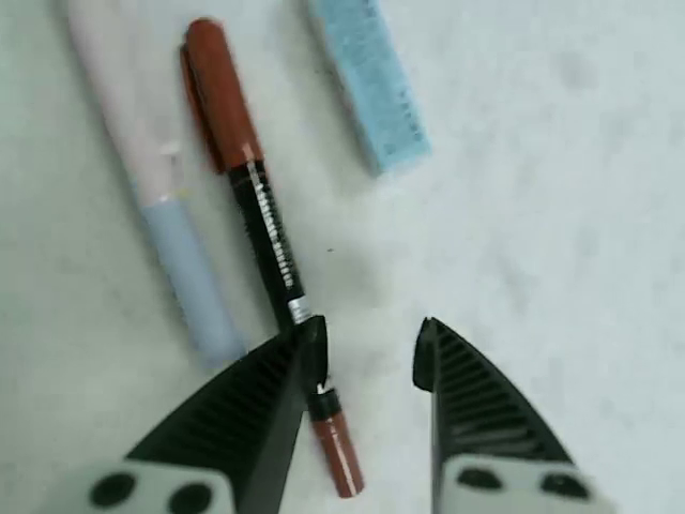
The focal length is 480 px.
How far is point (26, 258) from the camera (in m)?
0.148
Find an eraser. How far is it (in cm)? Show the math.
Location: (350, 27)
Edges: (341, 88), (399, 64)
Size in pixels = sqrt((399 - 341)^2 + (88 - 64)^2) = 63 px
Actual size ≈ 1.8 cm
Depth = focal length * actual size / size in pixels = 480 * 1.8 / 63 = 13.7 cm
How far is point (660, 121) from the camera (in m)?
0.161
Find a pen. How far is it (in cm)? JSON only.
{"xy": [103, 36], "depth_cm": 14.3}
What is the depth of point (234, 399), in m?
0.098
